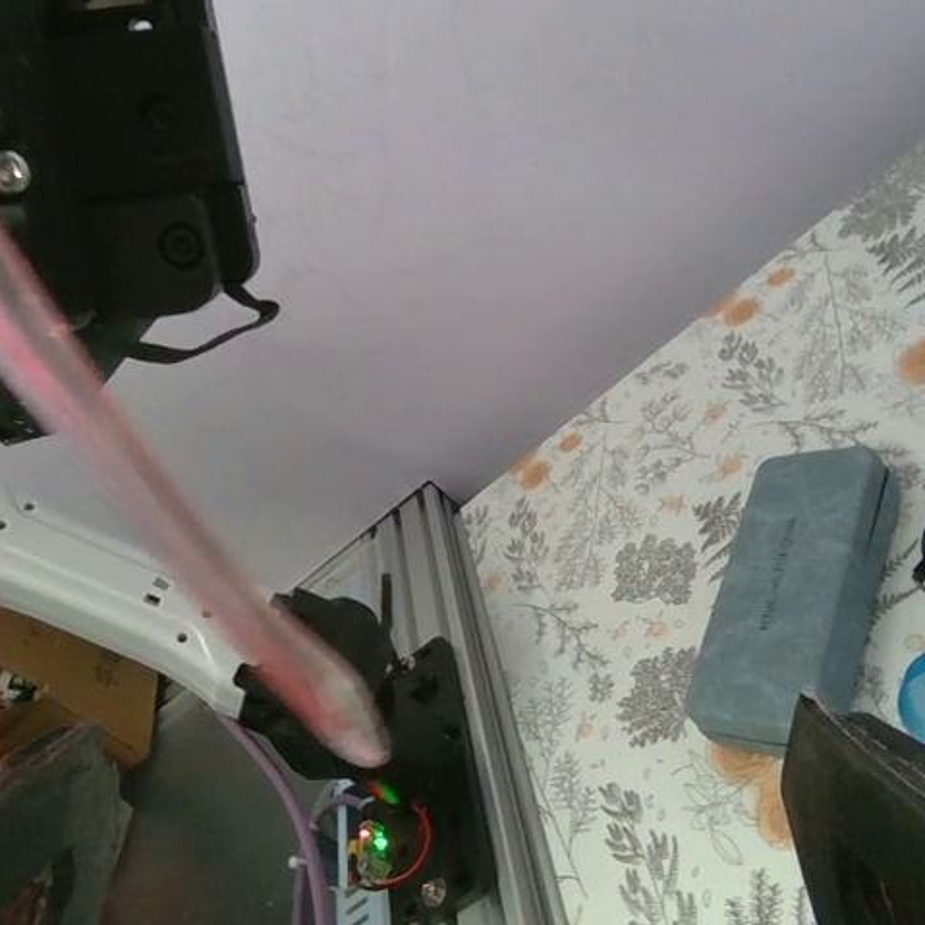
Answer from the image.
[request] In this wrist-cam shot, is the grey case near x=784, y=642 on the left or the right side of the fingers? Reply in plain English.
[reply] In this image, the grey case near x=784, y=642 sits on the gripper's right.
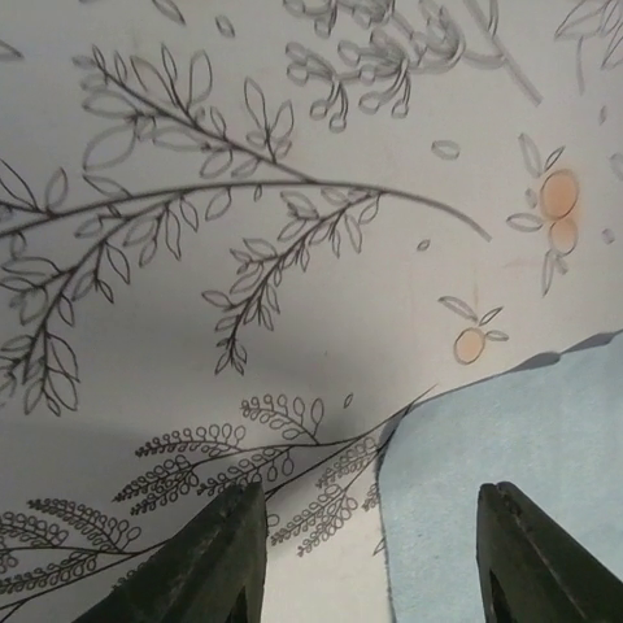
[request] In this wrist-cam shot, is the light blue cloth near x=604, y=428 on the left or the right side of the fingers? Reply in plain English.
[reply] In this image, the light blue cloth near x=604, y=428 sits on the gripper's right.
